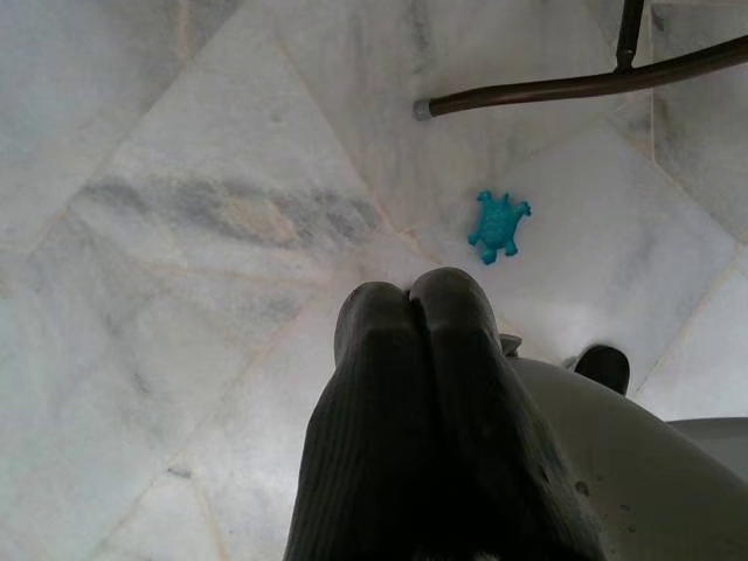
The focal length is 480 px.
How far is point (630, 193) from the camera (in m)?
0.647
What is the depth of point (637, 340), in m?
0.638
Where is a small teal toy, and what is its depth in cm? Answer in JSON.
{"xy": [498, 224], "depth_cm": 64.1}
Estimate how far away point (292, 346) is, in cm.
65.0
